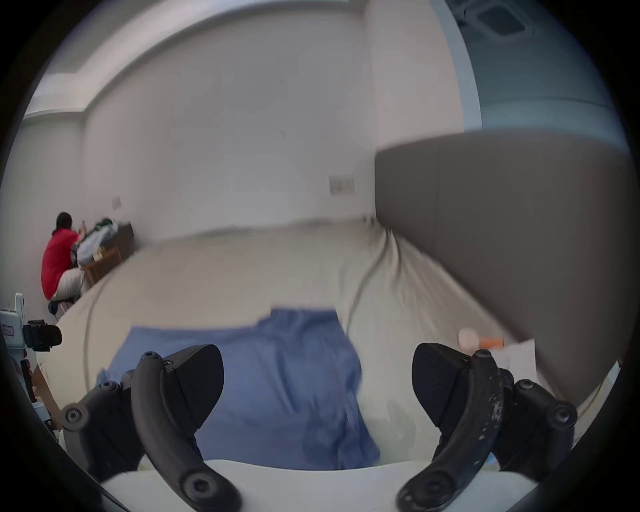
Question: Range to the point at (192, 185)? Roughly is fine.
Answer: 117 centimeters.

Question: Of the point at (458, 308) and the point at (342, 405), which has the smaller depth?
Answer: The point at (342, 405).

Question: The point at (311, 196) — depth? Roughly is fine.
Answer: 130 centimeters.

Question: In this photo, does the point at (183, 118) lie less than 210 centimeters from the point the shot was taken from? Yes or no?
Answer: Yes.

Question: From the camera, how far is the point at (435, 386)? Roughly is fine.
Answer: 6 centimeters.

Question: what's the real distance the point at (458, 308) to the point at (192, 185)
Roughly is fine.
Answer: 171 centimeters.

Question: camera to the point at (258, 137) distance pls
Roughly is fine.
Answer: 109 centimeters.

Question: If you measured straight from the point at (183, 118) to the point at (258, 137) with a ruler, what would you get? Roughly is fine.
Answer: 69 centimeters.

